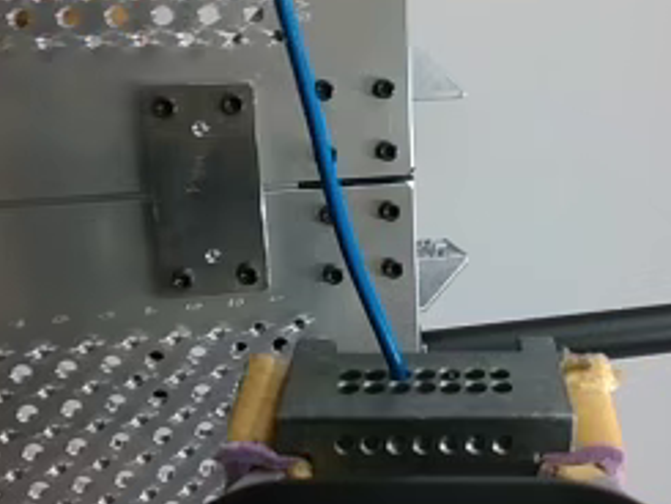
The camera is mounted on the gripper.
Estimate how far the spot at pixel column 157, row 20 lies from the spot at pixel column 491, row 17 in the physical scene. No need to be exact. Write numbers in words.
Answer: forty-eight centimetres
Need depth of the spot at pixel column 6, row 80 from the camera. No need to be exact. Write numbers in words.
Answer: thirty-eight centimetres
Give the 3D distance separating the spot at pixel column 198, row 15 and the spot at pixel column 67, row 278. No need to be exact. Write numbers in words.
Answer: fourteen centimetres
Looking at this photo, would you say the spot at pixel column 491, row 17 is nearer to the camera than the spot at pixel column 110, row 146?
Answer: no
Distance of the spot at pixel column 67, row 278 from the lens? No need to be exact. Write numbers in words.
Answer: forty centimetres
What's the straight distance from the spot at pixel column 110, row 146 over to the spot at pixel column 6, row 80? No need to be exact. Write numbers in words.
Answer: five centimetres
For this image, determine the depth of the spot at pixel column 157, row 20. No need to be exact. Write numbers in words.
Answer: thirty-eight centimetres
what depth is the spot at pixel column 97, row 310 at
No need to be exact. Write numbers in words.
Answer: forty centimetres
